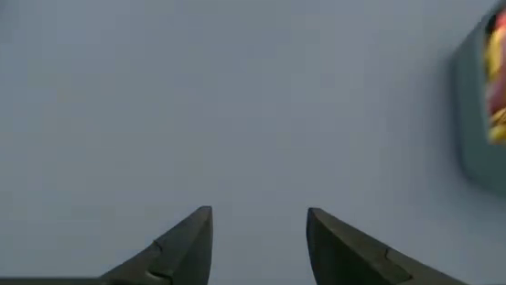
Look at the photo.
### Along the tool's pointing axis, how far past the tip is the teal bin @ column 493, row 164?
Roughly 9.7 cm.

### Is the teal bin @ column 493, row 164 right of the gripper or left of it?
I'm going with right.

